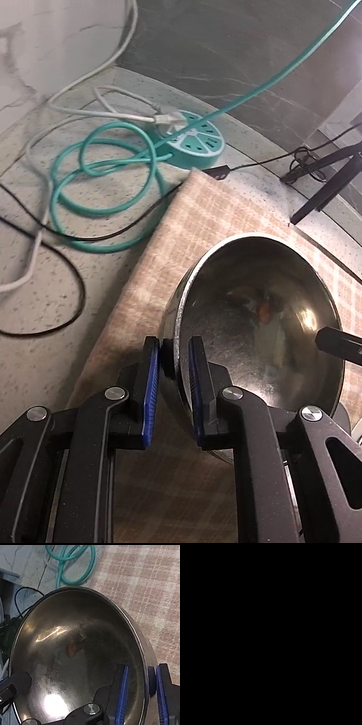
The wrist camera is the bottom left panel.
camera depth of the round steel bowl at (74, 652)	7.4 in
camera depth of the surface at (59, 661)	7.6 in
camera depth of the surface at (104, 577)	10.1 in
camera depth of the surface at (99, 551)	12.7 in
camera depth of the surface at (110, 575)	9.9 in
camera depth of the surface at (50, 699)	7.5 in
